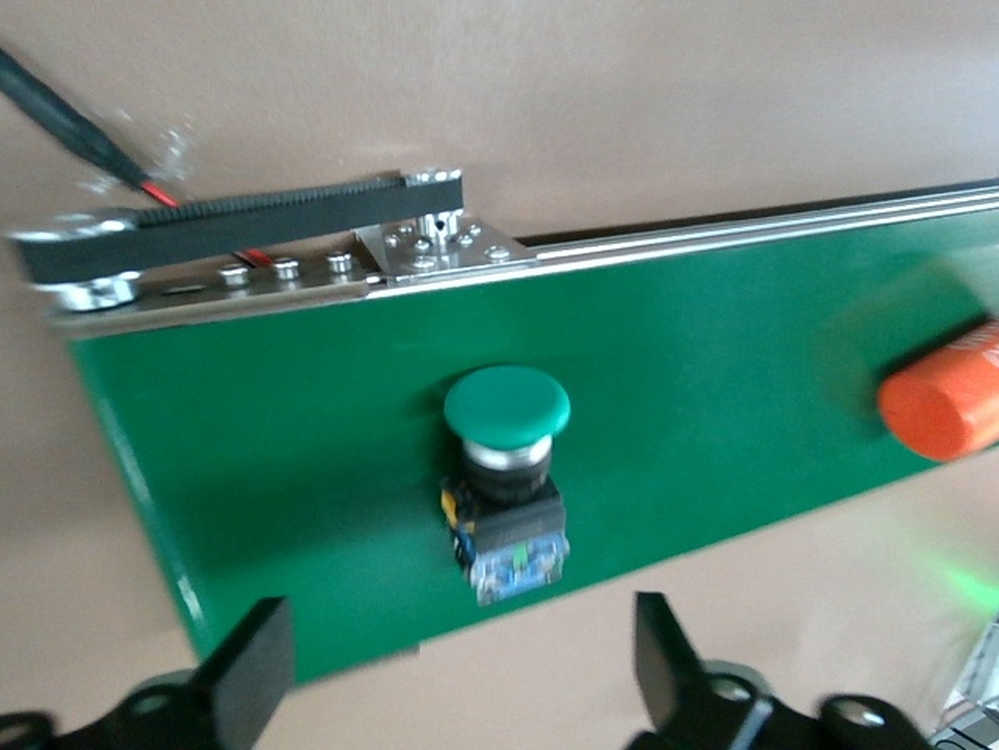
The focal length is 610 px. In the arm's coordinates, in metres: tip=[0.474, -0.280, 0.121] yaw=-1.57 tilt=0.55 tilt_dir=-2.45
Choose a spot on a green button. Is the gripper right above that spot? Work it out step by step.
Green button: pixel (503, 477)
Where the gripper would land: (416, 492)
Error right in the image ≈ 0.026 m
Error up in the image ≈ 0.012 m
Image right, in the arm's axes = (cos(yaw), sin(yaw)) = (cos(-1.57), sin(-1.57)) = (0.001, -1.000)
Image up, in the arm's axes = (-sin(yaw), cos(yaw)) = (1.000, 0.001)
Move = error right × image right + error up × image up = 0.026 × (0.001, -1.000) + 0.012 × (1.000, 0.001) = (0.012, -0.026) m
Goal = tip + move = (0.474, -0.280) + (0.012, -0.026) = (0.486, -0.306) m
Length of the move = √(0.012² + (-0.026)²) = 0.029 m
Lined up (within 0.02 m)? 0.029 ≥ 0.02, so no
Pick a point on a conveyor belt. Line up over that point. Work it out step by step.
Conveyor belt: pixel (750, 377)
Where the gripper would land: (416, 492)
Error right in the image ≈ 0.141 m
Error up in the image ≈ 0.015 m
Image right, in the arm's axes = (cos(yaw), sin(yaw)) = (cos(-1.57), sin(-1.57)) = (0.001, -1.000)
Image up, in the arm's axes = (-sin(yaw), cos(yaw)) = (1.000, 0.001)
Move = error right × image right + error up × image up = 0.141 × (0.001, -1.000) + 0.015 × (1.000, 0.001) = (0.015, -0.141) m
Goal = tip + move = (0.474, -0.280) + (0.015, -0.141) = (0.489, -0.421) m
Length of the move = √(0.015² + (-0.141)²) = 0.142 m
Lined up to begin with (within 0.02 m)? 0.142 ≥ 0.02, so no
